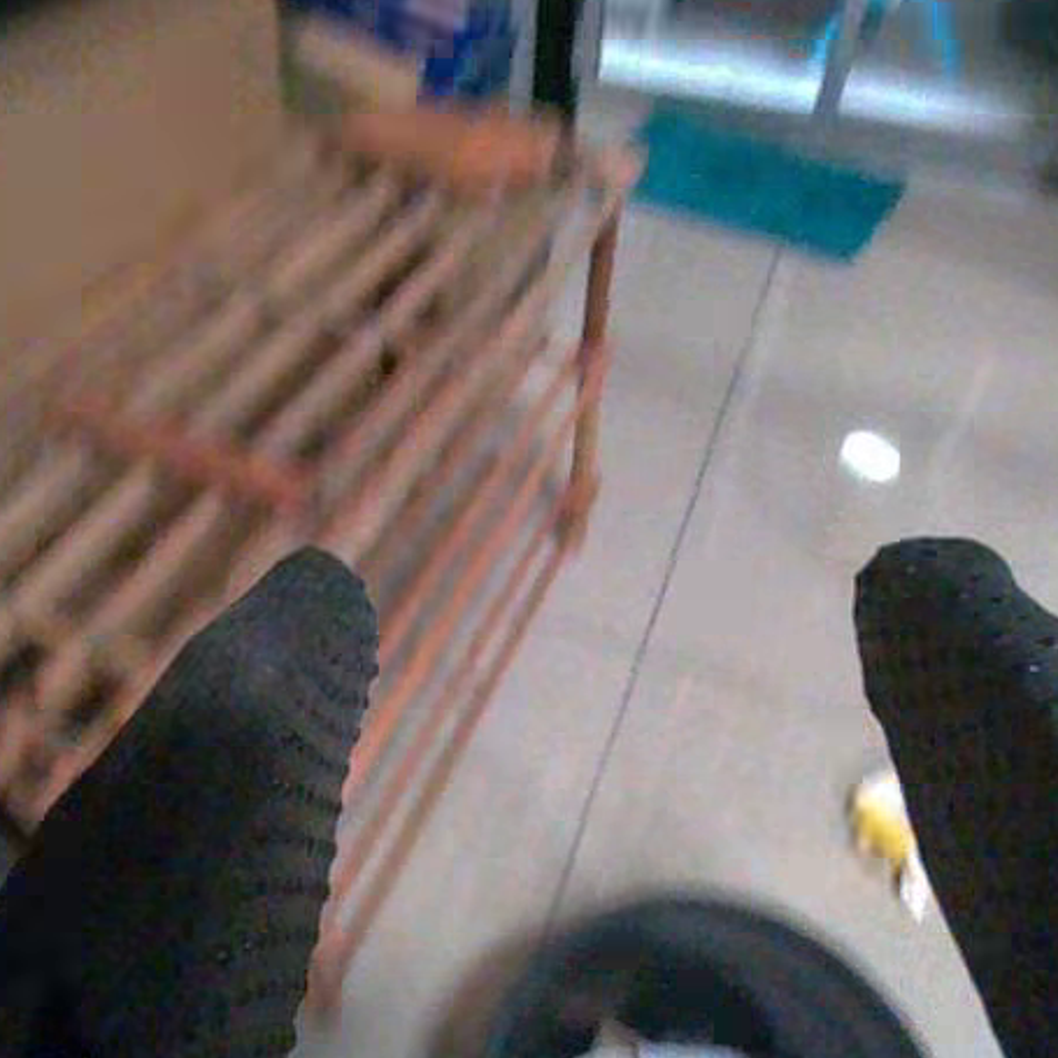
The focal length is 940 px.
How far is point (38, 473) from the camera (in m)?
0.463
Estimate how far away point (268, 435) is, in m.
0.480
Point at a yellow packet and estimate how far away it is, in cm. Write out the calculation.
Position in the image: (882, 824)
Endpoints: (865, 774), (905, 910)
Apparent span = √((905 − 865)² + (910 − 774)²) = 142 px
Physical span ≈ 11.4 cm
Depth = focal length × physical span ÷ apparent span = 940 × 11.4 ÷ 142 = 75.5 cm
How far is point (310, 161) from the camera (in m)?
0.720
